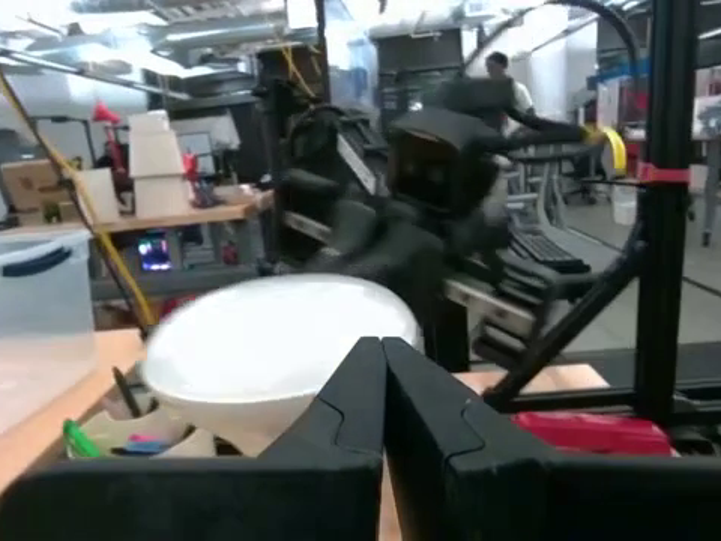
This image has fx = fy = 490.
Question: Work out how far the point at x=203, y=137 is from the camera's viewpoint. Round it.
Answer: 213 in

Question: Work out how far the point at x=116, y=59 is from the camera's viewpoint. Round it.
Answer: 190 in

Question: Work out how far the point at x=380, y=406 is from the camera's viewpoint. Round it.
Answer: 3 in

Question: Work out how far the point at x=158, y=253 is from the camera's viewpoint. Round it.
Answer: 129 in

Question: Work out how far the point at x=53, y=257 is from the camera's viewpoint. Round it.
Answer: 29 in

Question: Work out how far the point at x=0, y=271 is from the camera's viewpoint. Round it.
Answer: 26 in

